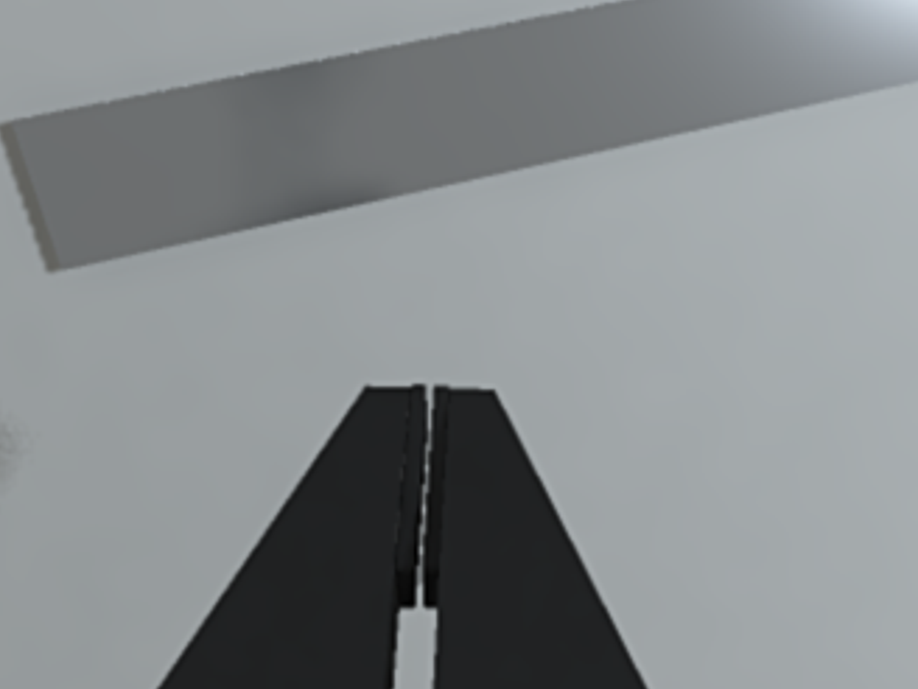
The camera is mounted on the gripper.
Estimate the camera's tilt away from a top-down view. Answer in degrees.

Approximately 21°.

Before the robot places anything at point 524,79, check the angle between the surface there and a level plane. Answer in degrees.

Approximately 0°.

